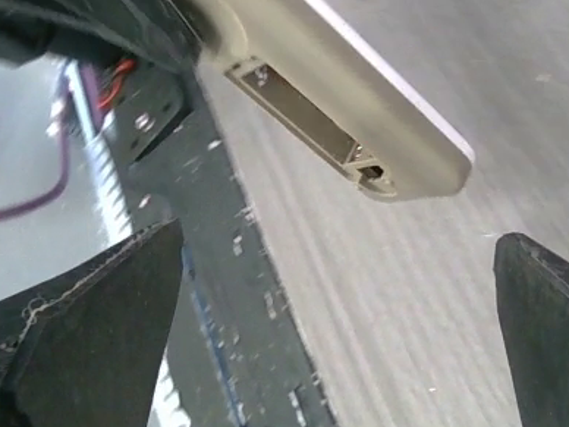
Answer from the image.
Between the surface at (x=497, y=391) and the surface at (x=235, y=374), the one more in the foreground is the surface at (x=497, y=391).
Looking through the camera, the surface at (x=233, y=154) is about 38.8 cm away.
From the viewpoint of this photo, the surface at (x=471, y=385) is 26.9 cm away.
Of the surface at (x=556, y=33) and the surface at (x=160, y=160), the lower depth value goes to the surface at (x=556, y=33).
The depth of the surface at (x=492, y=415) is 26.1 cm.
